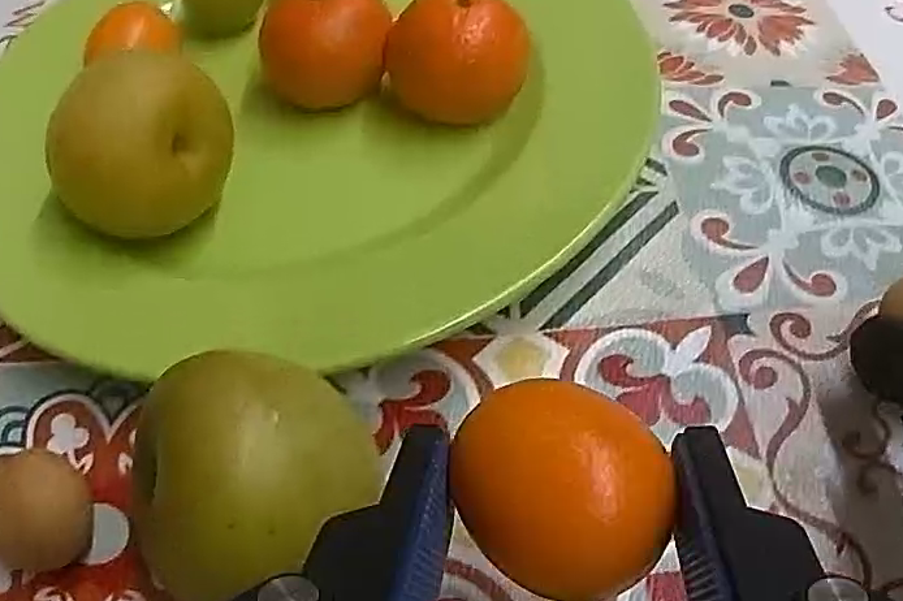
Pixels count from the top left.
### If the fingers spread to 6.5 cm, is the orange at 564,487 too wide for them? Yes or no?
no

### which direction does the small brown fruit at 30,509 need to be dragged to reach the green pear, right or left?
right

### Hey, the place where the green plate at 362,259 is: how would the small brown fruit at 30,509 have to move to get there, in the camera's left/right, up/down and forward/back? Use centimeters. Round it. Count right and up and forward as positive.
6, 5, 6

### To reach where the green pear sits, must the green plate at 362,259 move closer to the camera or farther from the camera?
closer

